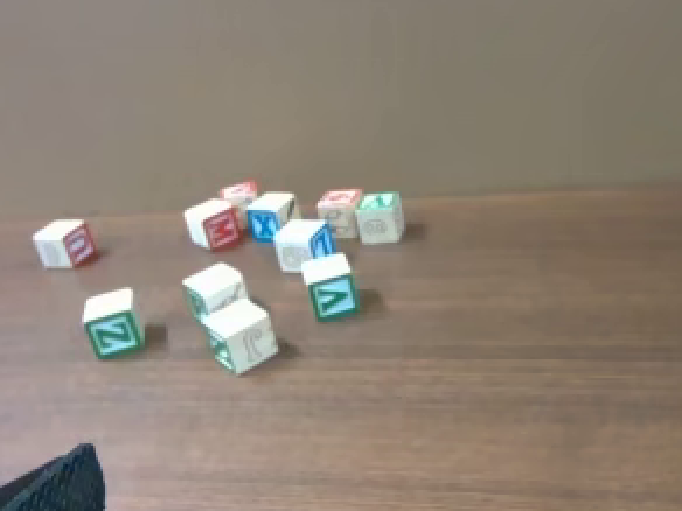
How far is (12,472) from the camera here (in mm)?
440

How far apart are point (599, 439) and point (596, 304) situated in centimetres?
12.3

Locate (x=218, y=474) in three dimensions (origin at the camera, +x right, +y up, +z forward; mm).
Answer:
(-60, -110, 403)

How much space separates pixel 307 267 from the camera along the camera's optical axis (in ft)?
1.72

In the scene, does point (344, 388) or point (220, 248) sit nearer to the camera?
point (344, 388)

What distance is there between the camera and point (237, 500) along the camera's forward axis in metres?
0.38

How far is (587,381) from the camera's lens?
1.316 feet

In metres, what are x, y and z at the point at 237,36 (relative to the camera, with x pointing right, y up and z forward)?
(-0.085, 0.185, 0.653)

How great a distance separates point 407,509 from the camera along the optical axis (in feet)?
1.16

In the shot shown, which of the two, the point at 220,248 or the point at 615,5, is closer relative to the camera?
the point at 615,5

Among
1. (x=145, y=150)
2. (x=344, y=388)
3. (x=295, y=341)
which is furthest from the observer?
(x=145, y=150)

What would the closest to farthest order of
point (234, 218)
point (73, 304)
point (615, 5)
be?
point (615, 5)
point (73, 304)
point (234, 218)

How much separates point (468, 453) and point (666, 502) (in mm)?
98

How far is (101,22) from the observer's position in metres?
0.68

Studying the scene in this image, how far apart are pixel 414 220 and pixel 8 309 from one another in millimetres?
317

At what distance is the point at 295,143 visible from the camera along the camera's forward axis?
687 millimetres

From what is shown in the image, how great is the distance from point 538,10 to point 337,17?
163 millimetres

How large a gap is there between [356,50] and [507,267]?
229mm

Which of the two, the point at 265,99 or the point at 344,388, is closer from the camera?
the point at 344,388

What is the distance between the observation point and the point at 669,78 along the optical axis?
554 millimetres

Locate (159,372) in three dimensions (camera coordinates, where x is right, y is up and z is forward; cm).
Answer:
(-10.9, -7.2, 50.0)

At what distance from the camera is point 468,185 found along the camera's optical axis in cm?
65.5

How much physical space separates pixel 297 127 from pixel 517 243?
23.2cm
